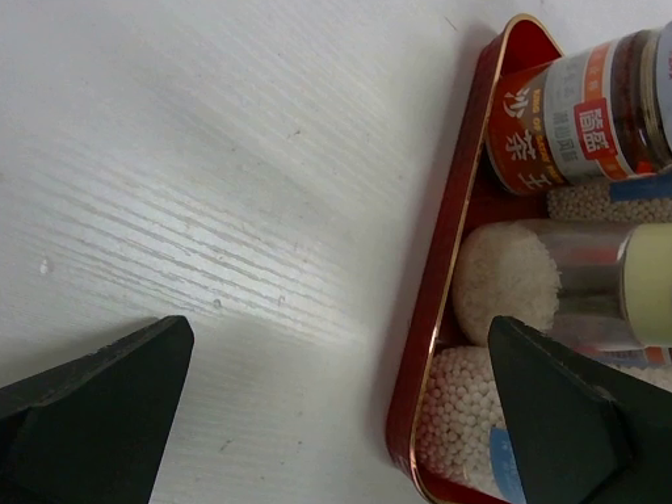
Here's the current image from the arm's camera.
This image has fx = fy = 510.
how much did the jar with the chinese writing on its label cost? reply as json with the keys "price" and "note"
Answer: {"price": null, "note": "can't tell the price from the photo"}
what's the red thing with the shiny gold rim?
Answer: a tray
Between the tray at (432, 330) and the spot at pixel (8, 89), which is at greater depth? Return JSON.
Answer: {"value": "tray at (432, 330)"}
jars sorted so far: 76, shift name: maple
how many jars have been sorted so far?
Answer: 76 jars
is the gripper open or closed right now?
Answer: the gripper is open.
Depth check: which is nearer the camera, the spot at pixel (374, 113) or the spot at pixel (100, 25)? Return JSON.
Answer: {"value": "spot at pixel (100, 25)"}
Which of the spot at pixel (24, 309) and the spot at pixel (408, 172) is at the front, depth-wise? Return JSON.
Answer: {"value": "spot at pixel (24, 309)"}
